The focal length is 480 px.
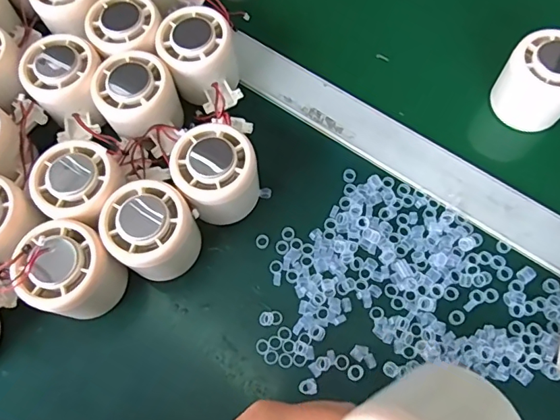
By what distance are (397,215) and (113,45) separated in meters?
0.240

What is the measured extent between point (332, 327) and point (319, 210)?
0.084 metres

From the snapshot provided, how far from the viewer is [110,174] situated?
313mm

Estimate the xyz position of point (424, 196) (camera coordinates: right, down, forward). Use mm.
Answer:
(107, -10, 357)

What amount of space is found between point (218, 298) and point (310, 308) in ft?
0.211

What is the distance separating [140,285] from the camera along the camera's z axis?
0.339 m

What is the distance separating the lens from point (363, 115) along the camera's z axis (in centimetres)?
38.4

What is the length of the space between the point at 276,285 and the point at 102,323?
0.405 ft

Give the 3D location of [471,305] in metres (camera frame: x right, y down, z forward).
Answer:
(0.130, 0.064, 0.327)

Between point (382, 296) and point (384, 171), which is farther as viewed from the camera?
point (384, 171)

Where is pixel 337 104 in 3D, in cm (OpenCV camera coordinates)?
(4.6, -8.4, 38.7)

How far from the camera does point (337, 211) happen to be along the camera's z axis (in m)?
0.352

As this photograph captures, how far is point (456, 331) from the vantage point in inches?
12.59

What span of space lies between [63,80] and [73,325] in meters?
0.171

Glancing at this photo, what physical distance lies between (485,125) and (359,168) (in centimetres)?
13.7

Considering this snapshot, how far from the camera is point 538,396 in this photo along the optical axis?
305 mm

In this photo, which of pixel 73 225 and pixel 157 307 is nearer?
pixel 73 225

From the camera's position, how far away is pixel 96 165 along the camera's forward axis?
0.319 meters

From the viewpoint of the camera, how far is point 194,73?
0.349 m

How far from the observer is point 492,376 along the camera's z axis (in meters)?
0.310

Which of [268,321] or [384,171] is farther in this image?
[384,171]
